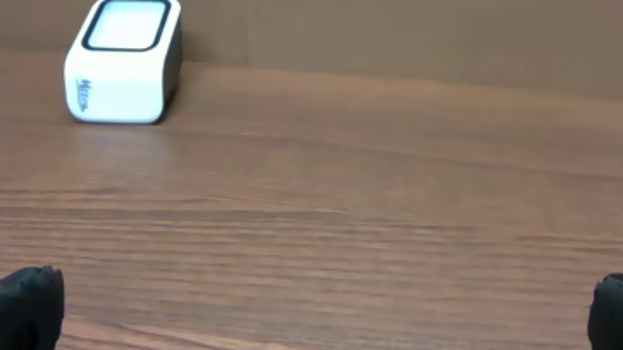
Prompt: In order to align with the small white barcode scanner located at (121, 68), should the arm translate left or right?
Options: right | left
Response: left

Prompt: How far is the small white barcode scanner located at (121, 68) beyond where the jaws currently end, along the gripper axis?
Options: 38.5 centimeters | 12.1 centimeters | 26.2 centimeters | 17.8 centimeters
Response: 38.5 centimeters

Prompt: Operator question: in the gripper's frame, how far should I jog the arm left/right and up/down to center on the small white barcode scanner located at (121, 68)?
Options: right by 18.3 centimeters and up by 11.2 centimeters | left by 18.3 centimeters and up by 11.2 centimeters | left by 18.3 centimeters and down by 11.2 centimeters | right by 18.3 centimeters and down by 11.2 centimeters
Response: left by 18.3 centimeters and down by 11.2 centimeters

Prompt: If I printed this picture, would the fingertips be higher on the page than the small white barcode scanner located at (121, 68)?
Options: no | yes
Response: no

